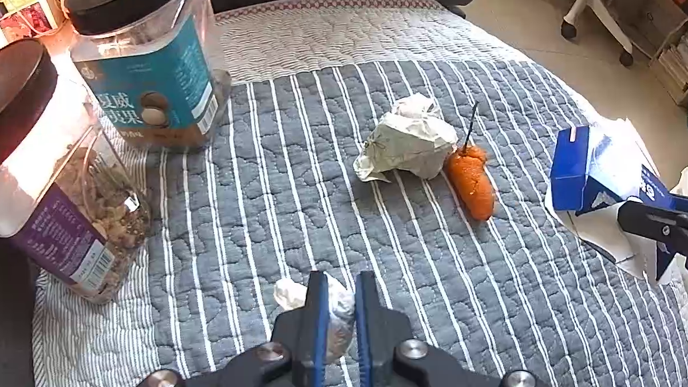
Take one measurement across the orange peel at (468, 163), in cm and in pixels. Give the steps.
Actual span ≈ 3.8 cm
Edges: (443, 169), (487, 160)
Span in the image = √((487 - 443)² + (169 - 160)²) = 45 px
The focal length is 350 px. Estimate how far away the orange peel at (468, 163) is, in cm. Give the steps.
Distance from the camera = focal length × actual span / span in the image = 350 × 3.8 / 45 = 29.6 cm
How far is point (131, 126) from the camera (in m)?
0.24
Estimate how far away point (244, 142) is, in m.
0.28
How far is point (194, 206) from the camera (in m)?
0.26
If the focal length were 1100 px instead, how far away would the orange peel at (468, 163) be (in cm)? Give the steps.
Distance from the camera = focal length × actual span / span in the image = 1100 × 3.8 / 45 = 92.9 cm
